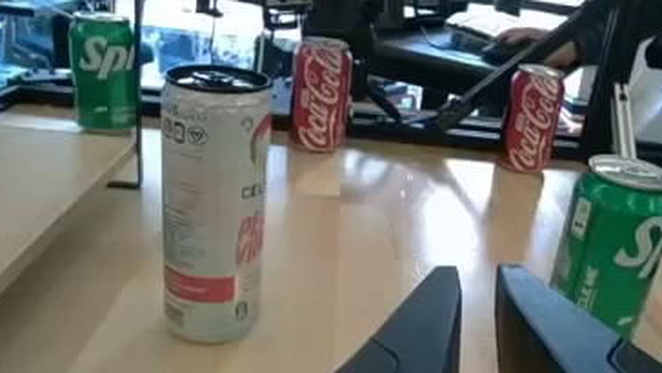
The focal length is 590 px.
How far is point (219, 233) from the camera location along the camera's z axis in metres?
0.330

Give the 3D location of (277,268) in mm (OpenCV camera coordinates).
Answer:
(-38, 61, 451)

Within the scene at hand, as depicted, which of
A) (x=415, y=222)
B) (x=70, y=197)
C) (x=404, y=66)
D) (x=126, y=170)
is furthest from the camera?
(x=404, y=66)

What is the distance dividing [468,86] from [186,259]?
2.453 ft

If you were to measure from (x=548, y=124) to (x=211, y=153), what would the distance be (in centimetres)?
48.4

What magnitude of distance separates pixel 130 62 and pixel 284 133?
0.186 m

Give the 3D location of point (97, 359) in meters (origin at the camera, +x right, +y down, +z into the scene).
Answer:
(-0.127, 0.096, 0.347)

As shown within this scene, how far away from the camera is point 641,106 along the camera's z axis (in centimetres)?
82.0

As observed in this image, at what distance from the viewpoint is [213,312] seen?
1.163ft

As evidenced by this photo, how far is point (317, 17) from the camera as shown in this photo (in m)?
0.569

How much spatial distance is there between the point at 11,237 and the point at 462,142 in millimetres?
535

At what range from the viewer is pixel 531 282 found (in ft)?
0.303

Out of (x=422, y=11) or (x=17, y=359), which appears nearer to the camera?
(x=17, y=359)

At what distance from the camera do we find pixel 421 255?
48.5 cm

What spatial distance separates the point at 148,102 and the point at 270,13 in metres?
0.257

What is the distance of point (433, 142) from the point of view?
76.2 cm

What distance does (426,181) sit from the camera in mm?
640

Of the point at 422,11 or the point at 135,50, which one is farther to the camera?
the point at 135,50

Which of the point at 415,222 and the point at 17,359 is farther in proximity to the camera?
the point at 415,222

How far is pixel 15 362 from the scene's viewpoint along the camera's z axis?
1.117ft

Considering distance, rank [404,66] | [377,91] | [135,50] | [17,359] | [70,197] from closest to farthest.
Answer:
[17,359] < [70,197] < [135,50] < [377,91] < [404,66]

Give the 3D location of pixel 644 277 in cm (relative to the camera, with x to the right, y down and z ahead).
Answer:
(19.9, 5.8, 34.8)

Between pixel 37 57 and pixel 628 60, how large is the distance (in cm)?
267.2
